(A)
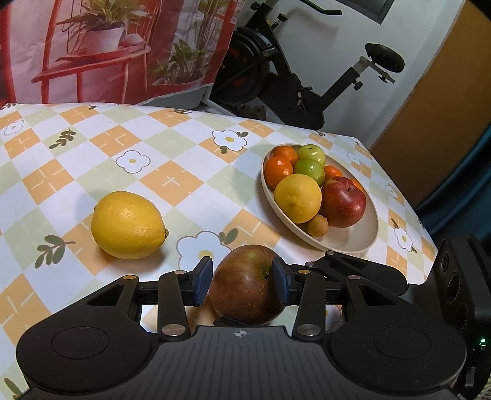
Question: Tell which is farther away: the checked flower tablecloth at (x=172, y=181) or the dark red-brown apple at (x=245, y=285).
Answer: The checked flower tablecloth.

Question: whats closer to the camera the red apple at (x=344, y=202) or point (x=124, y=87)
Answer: The red apple at (x=344, y=202).

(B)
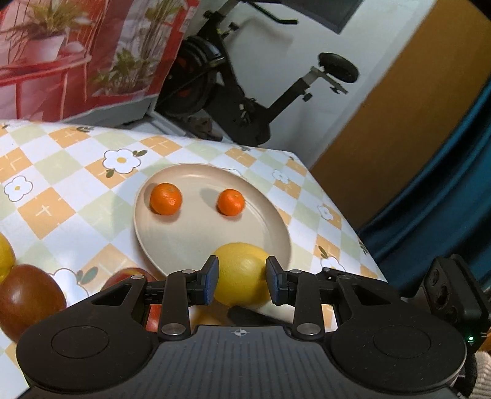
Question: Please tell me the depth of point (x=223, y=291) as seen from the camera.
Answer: 0.147 m.

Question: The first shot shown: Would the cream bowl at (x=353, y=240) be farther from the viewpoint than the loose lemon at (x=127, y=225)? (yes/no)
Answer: Yes.

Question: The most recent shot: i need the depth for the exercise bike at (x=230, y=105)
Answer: 1.126 m.

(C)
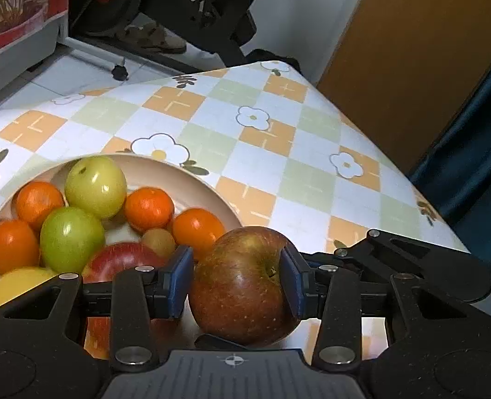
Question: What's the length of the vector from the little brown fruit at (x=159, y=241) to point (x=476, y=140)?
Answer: 0.763 m.

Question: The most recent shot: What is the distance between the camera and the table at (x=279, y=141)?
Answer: 0.373 m.

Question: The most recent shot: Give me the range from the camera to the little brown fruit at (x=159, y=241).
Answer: 0.211 m.

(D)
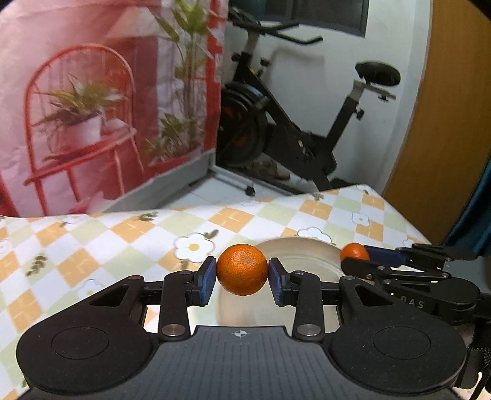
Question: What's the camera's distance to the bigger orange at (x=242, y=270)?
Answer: 0.143 m.

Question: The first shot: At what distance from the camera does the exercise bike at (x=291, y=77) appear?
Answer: 0.968 m.

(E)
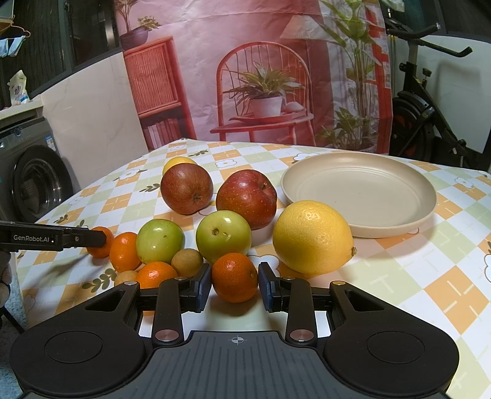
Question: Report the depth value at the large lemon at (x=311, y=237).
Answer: 0.148 m.

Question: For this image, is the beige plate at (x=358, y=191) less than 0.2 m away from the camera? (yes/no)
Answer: No.

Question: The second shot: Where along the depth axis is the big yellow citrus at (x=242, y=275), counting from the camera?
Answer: 0.144 m.

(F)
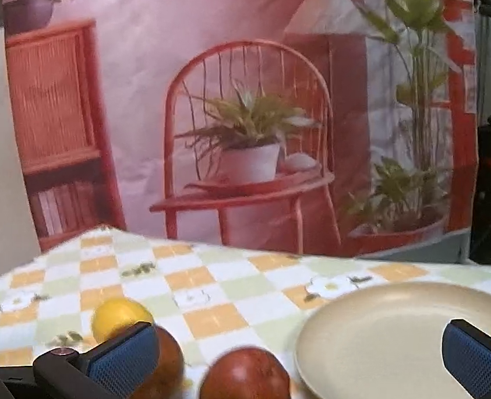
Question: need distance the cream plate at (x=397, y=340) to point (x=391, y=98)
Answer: 0.892 m.

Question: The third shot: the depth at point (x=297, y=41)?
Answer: 1.247 m.

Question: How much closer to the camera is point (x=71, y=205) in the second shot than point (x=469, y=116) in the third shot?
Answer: 0.439 m.

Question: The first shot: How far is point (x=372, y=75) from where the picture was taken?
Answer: 1.023 m.

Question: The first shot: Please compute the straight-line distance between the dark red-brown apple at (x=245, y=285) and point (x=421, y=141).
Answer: 0.885 m.

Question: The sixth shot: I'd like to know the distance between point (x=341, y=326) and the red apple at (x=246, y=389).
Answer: 0.144 m.

